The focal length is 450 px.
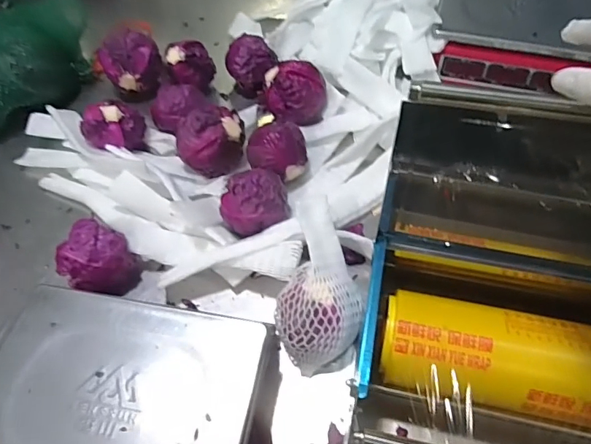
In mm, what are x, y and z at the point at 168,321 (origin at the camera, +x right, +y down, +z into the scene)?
(-144, 113, 508)

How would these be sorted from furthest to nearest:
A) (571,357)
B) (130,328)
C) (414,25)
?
(414,25), (130,328), (571,357)

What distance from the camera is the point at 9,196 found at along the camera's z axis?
725 millimetres

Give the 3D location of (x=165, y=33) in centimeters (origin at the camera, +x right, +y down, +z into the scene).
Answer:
(-28.4, -41.4, 98.1)

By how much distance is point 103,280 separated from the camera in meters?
0.60

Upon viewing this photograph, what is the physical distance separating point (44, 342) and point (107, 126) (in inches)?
14.10

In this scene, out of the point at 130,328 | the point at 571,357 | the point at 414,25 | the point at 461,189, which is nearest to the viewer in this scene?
the point at 571,357

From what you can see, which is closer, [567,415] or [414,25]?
[567,415]

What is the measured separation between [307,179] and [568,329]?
16.32 inches

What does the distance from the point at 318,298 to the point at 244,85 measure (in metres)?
0.48

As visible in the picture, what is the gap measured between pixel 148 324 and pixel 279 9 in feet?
2.57

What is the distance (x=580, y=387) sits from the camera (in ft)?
1.46

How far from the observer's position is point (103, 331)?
19.96 inches

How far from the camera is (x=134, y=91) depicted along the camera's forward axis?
83.7 centimetres

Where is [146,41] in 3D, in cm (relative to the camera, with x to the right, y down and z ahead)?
(-26.8, -32.4, 80.4)

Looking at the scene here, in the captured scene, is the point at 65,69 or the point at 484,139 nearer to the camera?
the point at 484,139

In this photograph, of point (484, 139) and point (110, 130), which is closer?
point (484, 139)

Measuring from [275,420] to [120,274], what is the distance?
281 mm

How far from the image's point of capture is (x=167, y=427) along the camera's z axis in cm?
45.2

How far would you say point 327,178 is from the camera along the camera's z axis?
726mm

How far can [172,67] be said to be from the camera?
2.626 ft

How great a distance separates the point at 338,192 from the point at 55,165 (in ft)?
1.61

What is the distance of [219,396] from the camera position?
46.9 cm
